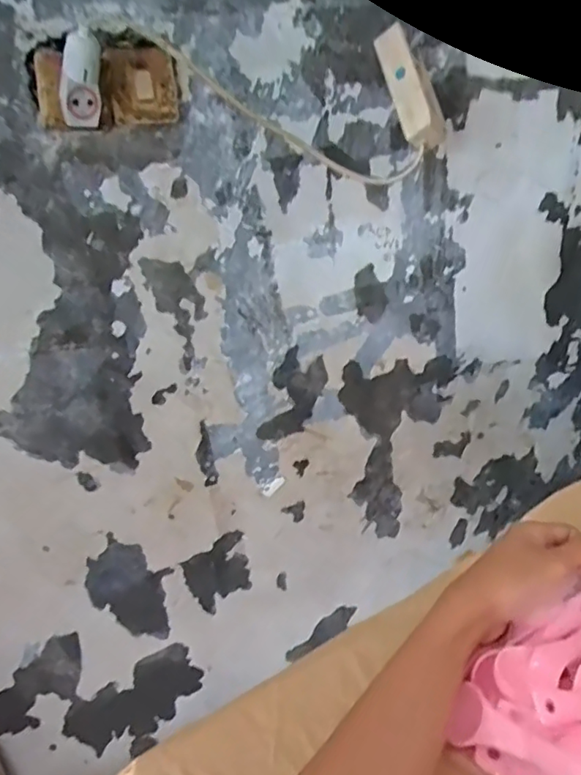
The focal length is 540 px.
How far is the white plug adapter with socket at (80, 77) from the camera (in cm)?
59.7
